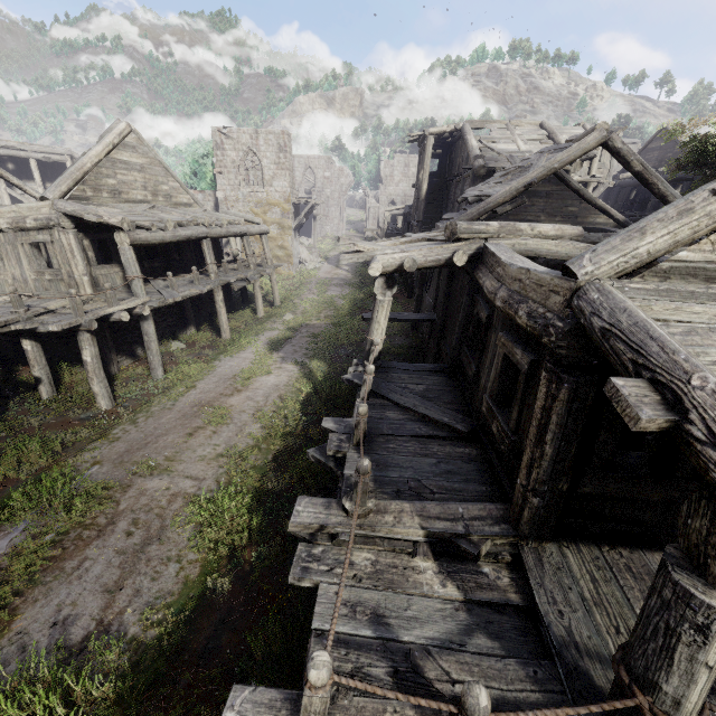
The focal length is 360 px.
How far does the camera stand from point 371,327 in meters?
8.80

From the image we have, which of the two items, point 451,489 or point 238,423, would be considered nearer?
point 451,489

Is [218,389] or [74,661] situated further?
[218,389]

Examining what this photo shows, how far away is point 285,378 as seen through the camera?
42.2ft

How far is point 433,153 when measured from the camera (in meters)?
28.7

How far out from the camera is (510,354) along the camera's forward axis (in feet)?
16.7

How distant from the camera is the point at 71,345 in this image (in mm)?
13297

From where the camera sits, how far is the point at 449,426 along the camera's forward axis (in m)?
6.53

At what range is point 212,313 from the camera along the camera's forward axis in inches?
778

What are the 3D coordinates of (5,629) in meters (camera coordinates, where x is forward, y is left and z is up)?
(5.00, 4.93, -3.79)

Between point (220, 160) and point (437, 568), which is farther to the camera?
point (220, 160)

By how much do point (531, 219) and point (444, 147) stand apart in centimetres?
1399

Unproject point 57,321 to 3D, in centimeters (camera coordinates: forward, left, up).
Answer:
(1010, 848, 103)

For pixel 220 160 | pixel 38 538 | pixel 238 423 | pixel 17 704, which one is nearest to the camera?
pixel 17 704

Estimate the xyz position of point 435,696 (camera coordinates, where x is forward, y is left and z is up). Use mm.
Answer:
(3121, -678, -2950)

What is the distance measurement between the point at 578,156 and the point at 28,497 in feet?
54.4

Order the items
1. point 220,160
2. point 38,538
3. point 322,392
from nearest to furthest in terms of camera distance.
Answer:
point 38,538 → point 322,392 → point 220,160

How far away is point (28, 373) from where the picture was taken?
13242 mm

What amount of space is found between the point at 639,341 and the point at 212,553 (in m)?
6.82

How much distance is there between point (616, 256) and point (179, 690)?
729 centimetres

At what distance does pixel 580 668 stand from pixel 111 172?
1862cm

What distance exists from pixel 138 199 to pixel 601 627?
1905 centimetres

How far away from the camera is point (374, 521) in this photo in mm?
4680
